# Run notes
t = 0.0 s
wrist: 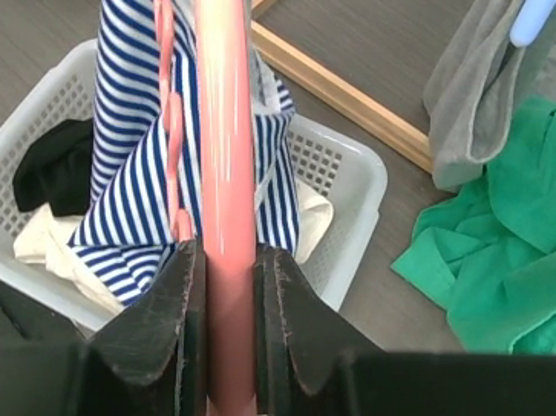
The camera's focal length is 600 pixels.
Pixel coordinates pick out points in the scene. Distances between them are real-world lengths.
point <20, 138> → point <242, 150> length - 496 millimeters
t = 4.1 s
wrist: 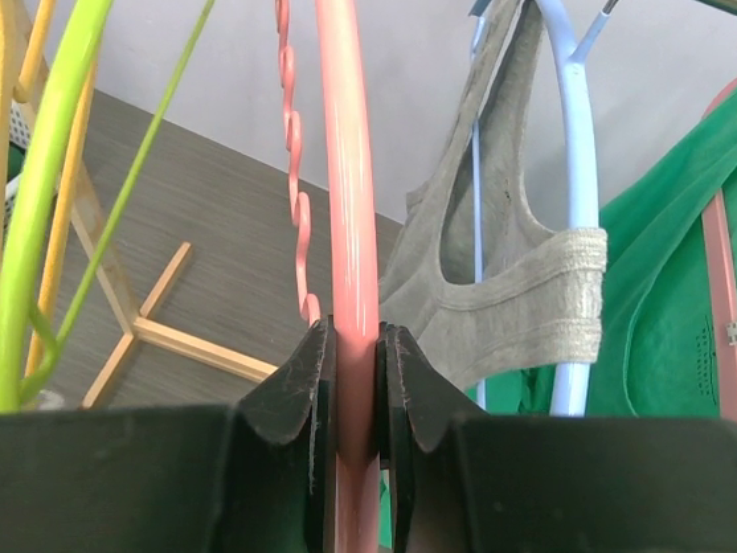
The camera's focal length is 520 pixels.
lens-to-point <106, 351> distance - 624 millimeters
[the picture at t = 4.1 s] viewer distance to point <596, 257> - 175 millimeters
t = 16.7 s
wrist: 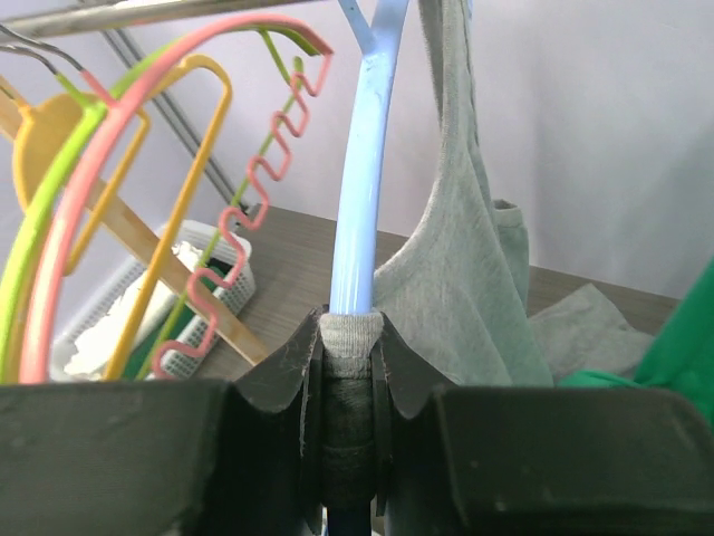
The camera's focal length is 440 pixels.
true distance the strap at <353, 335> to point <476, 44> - 438 millimeters
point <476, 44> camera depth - 448 millimeters
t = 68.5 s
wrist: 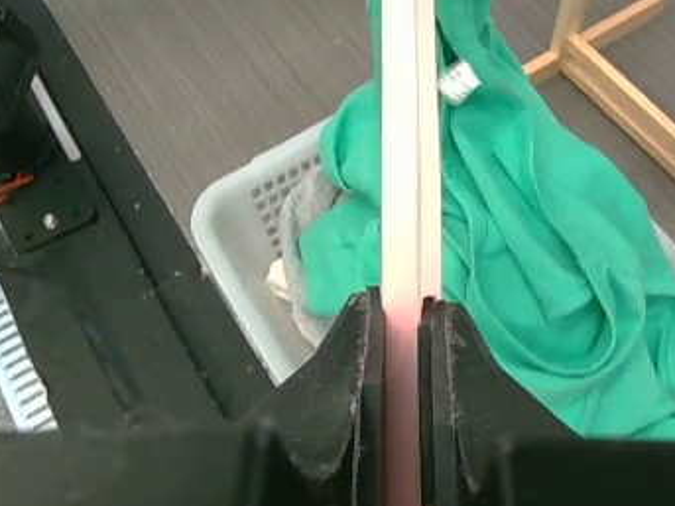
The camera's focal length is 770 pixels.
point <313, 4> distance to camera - 775 millimeters
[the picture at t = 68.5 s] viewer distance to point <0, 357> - 619 millimeters
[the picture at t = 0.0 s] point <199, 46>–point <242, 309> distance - 59 millimeters
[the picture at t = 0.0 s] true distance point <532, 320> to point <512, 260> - 241 millimeters
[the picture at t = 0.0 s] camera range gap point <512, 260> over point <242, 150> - 494 millimeters
